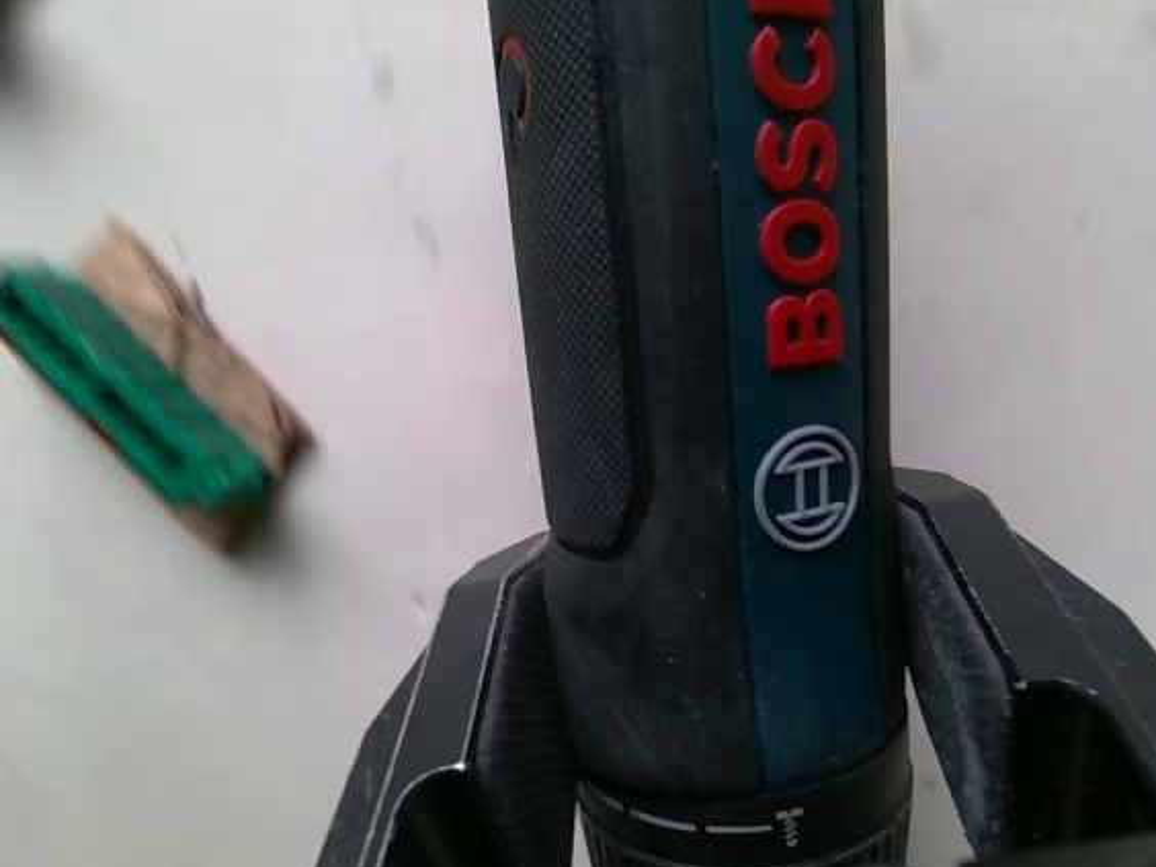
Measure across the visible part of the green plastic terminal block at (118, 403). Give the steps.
Physical span: about 1.3 cm
Edges: (94, 428), (160, 360)
Apparent span = sqrt((160 - 94)^2 + (428 - 360)^2) = 95 px
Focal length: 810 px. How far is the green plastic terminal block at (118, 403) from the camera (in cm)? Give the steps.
Distance from the camera = focal length * physical span / apparent span = 810 * 1.3 / 95 = 11.1 cm
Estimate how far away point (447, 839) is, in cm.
6.3
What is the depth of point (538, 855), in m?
0.070
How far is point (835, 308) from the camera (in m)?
0.067
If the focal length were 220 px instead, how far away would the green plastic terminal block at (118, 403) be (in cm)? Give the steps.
Distance from the camera = focal length * physical span / apparent span = 220 * 1.3 / 95 = 3.0 cm
